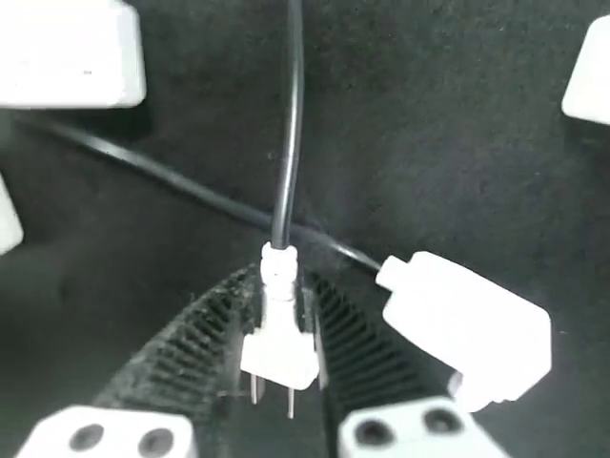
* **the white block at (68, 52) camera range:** 12.0 cm
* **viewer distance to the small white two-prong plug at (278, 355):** 12.8 cm
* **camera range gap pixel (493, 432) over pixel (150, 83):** 3.7 cm
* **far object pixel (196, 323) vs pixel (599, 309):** pixel (599, 309)
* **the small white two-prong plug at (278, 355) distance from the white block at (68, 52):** 10.4 cm
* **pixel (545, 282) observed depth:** 15.9 cm
